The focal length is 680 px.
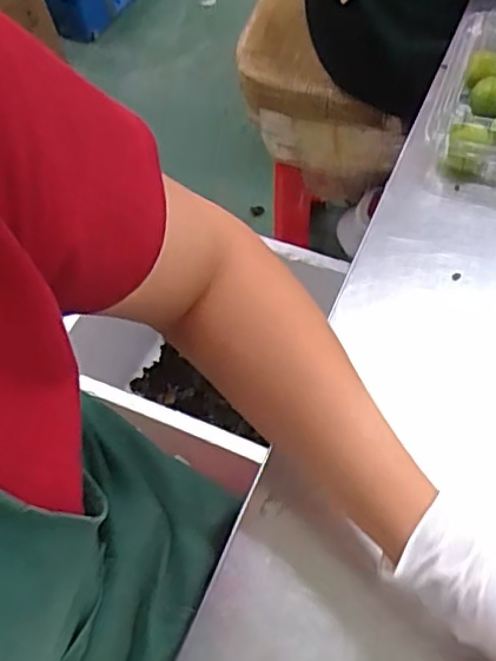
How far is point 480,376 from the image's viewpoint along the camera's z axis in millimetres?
473

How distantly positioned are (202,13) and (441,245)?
2.485 m

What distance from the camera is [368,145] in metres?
1.064

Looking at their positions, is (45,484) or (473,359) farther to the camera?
(473,359)

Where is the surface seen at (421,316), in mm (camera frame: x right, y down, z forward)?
(131, -11, 503)

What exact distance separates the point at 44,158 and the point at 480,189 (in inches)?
16.13

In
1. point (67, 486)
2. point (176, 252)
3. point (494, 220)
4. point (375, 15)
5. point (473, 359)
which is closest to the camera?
point (67, 486)

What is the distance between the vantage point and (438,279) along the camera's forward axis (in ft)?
1.682

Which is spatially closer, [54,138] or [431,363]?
[54,138]

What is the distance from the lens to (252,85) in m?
1.077

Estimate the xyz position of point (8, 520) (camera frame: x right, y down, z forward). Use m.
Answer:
(-0.085, 0.068, 0.247)

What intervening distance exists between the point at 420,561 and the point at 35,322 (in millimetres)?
201

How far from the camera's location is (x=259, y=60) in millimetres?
1080

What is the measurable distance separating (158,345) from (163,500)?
102.7 centimetres

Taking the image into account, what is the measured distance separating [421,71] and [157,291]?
26.73 inches

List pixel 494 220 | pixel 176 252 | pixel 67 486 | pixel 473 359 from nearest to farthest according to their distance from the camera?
pixel 67 486
pixel 176 252
pixel 473 359
pixel 494 220

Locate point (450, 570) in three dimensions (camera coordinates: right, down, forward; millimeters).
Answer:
(94, 111, 304)

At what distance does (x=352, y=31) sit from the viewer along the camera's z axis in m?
0.899

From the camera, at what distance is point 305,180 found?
1.155 m

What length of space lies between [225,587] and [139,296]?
7.19 inches

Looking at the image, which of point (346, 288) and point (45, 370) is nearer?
point (45, 370)

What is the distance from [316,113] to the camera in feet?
3.372

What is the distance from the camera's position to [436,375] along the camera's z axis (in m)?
0.483
